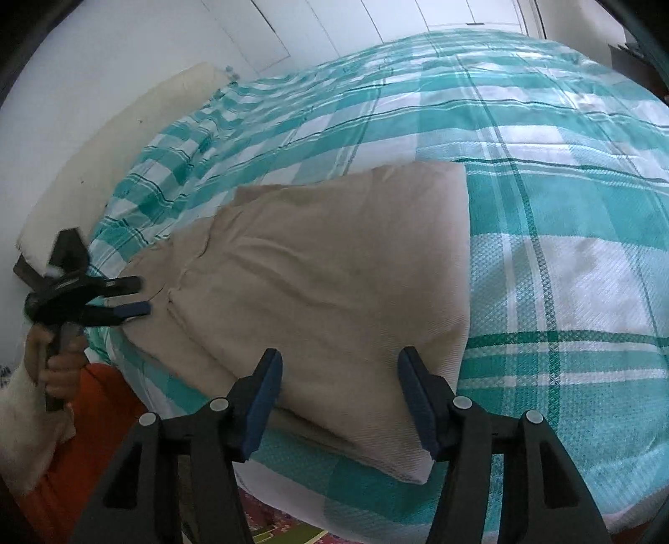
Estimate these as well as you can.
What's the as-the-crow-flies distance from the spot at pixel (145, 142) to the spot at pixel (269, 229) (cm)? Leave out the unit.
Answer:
126.3
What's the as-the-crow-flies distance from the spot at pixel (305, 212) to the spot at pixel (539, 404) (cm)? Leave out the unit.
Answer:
23.6
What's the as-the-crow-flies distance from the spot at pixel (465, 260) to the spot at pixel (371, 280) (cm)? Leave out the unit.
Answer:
6.5
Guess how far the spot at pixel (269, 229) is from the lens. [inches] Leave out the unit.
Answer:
9.8
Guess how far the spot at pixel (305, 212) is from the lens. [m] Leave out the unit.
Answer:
0.238
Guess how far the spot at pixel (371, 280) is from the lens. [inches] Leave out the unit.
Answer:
6.8
